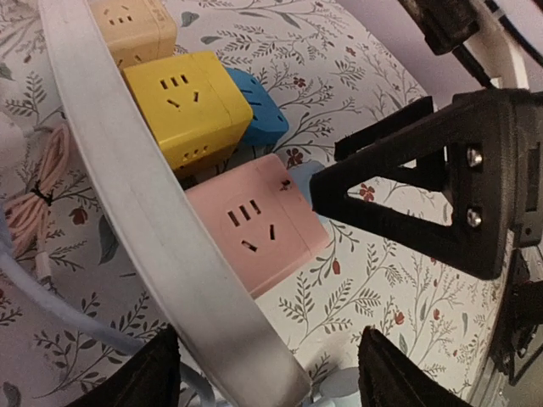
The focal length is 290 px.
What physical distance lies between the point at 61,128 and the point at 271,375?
0.664ft

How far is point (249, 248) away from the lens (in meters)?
0.128

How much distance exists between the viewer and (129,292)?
15.2 cm

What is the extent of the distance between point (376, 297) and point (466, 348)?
15.6 centimetres

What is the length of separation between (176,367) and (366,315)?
0.164 metres

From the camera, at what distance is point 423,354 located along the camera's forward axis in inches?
8.45

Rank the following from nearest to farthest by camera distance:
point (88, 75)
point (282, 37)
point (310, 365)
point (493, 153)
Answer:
point (493, 153) < point (88, 75) < point (310, 365) < point (282, 37)

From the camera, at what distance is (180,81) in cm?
14.6

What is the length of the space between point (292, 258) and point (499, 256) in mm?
90

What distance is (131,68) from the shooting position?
0.450ft

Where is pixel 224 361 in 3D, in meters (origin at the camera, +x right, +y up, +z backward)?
(-0.015, -0.056, -0.089)

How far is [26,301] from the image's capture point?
12.3 cm

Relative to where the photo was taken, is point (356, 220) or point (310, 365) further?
point (310, 365)

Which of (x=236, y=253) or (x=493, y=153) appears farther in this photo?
(x=236, y=253)

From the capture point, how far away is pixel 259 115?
0.644 ft

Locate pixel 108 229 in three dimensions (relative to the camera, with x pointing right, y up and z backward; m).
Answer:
(-0.099, -0.018, -0.159)

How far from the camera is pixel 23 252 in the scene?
0.430ft
